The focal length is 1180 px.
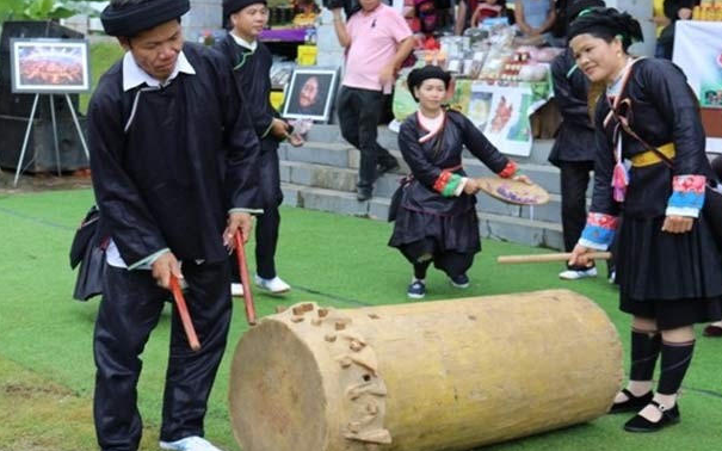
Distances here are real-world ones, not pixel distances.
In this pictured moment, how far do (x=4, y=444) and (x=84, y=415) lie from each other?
42 cm

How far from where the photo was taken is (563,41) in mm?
12070

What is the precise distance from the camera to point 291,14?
58.8 feet

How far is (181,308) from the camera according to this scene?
4136 mm

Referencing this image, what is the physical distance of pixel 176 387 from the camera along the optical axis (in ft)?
14.5

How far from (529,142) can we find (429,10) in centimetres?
323

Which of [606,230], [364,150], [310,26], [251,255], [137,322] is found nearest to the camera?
[137,322]

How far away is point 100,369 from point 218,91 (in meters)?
1.08

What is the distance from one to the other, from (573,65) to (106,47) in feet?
47.8

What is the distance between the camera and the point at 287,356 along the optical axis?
4.08 m

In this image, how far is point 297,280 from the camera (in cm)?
807

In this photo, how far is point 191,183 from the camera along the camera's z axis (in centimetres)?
416

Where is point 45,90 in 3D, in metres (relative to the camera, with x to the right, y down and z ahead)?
(-3.41, -1.47, 12.74)

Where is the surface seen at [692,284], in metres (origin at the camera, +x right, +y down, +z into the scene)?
(1.34, 0.24, 4.73)

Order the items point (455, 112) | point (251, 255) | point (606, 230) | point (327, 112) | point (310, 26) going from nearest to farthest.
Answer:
point (606, 230) < point (455, 112) < point (251, 255) < point (327, 112) < point (310, 26)

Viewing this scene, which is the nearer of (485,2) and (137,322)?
(137,322)

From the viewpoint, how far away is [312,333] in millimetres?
4049

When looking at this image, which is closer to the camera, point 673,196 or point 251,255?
point 673,196

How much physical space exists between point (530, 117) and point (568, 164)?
221 centimetres

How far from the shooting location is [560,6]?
13261 millimetres

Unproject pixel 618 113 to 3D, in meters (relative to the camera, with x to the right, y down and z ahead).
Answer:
(1.06, -0.46, 4.83)

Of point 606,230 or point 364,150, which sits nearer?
point 606,230

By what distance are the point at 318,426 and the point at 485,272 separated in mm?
4664
